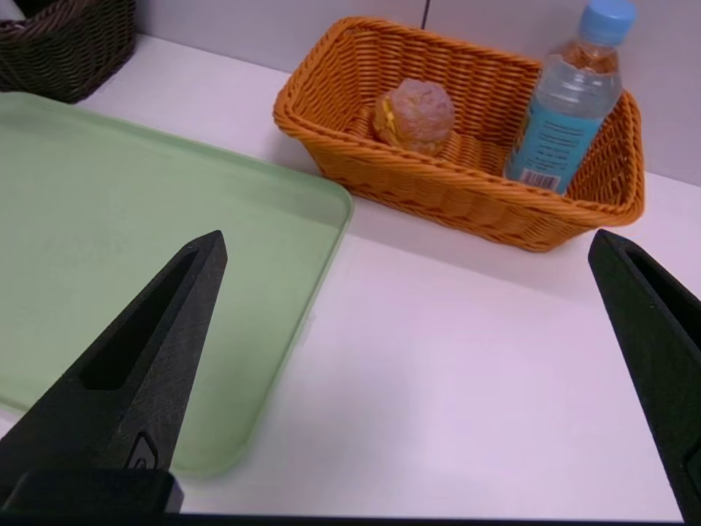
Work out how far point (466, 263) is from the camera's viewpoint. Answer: I'd estimate 40.3 cm.
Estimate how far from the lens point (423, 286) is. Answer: Roughly 38.6 cm.
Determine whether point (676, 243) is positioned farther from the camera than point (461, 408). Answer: Yes
